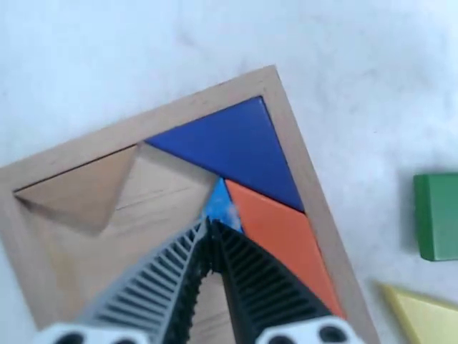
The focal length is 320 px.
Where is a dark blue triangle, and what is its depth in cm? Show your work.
Position in the image: (230, 142)
Opposite edges: (224, 177), (259, 97)
Size in pixels = √((259 − 224)² + (177 − 97)²) = 87 px
Actual size ≈ 3.4 cm
Depth = focal length × actual size ÷ size in pixels = 320 × 3.4 ÷ 87 = 12.5 cm
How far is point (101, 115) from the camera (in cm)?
13.1
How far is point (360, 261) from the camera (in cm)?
13.8
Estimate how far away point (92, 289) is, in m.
0.128
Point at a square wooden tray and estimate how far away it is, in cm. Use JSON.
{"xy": [295, 141], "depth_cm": 12.7}
